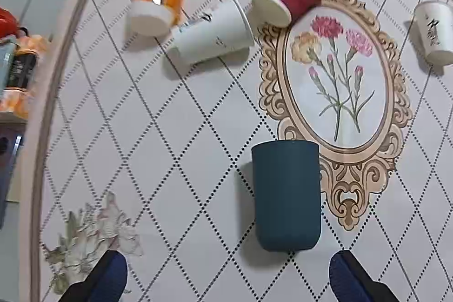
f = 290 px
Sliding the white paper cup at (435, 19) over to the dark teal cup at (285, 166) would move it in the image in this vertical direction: down.
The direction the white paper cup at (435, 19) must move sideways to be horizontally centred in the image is left.
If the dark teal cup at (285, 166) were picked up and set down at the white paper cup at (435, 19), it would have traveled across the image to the right.
